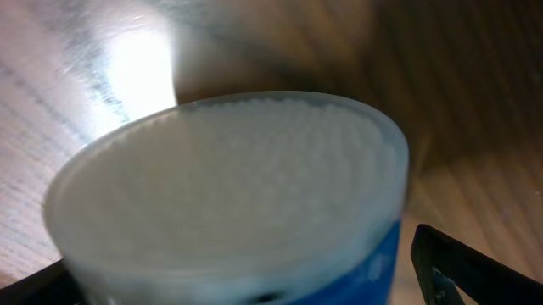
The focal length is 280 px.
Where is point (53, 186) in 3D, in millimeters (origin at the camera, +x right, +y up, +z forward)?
(-90, -15, 113)

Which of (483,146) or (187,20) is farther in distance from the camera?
(483,146)

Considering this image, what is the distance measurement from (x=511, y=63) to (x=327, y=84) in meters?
0.07

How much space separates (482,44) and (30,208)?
19.1 centimetres

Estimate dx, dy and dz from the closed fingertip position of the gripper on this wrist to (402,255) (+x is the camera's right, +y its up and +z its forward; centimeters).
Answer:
(6.9, -1.9, 4.7)

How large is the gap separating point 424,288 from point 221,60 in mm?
100

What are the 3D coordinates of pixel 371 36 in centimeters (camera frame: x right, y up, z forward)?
(3.4, 3.8, 9.0)

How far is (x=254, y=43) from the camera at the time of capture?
0.297 feet

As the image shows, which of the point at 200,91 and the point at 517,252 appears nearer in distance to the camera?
the point at 200,91

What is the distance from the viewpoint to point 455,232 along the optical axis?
0.14m

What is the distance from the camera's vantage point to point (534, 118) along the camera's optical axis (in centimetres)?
10.6

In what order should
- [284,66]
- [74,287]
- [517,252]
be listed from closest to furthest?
1. [74,287]
2. [284,66]
3. [517,252]

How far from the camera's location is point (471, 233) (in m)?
0.14

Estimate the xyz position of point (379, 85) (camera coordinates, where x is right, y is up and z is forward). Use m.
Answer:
(0.040, 0.023, 0.098)

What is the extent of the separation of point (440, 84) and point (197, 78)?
87 millimetres

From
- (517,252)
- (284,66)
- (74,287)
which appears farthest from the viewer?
(517,252)

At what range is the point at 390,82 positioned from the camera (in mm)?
98

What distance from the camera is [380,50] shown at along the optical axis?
0.09 m

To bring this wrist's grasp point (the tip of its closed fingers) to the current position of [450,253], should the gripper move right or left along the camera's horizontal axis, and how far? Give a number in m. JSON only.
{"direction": "right", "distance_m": 0.051}

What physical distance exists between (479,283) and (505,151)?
74 millimetres

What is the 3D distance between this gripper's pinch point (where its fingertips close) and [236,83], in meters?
0.06

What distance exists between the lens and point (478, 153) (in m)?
0.11

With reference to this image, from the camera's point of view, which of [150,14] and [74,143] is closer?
[150,14]

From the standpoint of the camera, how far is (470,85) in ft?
0.33

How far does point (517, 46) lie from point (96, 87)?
14.6 cm

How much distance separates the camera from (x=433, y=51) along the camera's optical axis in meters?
0.09

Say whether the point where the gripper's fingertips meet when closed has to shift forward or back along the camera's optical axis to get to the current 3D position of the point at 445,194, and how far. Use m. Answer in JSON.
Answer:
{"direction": "forward", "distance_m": 0.028}
